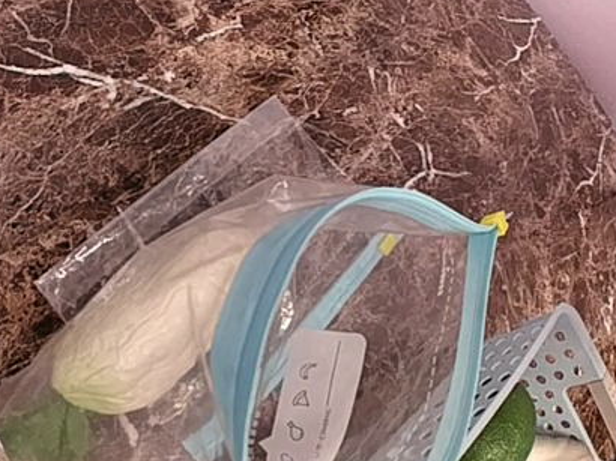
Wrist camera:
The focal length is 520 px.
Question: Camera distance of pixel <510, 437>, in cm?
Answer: Roughly 27.5 centimeters from the viewpoint.

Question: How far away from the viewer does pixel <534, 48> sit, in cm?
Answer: It's roughly 57.3 centimeters from the lens.

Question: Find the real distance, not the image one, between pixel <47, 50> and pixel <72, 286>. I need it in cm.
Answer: Roughly 15.4 centimeters in a straight line.

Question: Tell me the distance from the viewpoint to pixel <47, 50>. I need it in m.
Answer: It's about 0.282 meters away.

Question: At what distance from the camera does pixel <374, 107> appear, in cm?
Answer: I'd say 39.4 centimeters.

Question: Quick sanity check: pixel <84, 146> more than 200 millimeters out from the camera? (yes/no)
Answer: yes

